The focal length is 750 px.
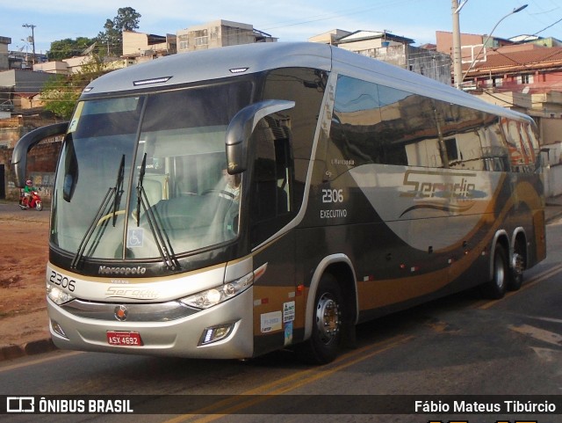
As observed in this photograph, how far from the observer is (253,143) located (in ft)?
24.3

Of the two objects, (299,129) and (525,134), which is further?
(525,134)

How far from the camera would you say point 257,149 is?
24.5 ft

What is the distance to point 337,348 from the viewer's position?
356 inches

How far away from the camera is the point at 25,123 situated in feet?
164

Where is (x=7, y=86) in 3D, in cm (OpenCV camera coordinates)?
(-2693, -1228, 7425)

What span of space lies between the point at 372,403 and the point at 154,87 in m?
3.81

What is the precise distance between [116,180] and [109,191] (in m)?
0.13

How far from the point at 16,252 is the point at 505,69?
58.6 m

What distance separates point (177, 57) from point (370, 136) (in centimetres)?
275

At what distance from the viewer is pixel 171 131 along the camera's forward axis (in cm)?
749

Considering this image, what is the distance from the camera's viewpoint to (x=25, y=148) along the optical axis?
314 inches

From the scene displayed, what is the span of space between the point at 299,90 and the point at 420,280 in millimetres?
3980

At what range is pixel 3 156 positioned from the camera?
4544cm

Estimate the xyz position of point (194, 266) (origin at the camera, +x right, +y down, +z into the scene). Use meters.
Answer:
(-0.80, 0.51, 7.00)

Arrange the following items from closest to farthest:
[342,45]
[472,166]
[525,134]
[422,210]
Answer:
1. [422,210]
2. [472,166]
3. [525,134]
4. [342,45]

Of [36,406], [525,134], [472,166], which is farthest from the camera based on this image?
[525,134]

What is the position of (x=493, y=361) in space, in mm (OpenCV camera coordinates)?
(2442, 1712, 8648)

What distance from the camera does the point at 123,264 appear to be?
720 cm

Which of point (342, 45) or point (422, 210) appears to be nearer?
point (422, 210)

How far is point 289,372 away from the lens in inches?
320

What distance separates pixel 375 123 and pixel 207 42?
187ft
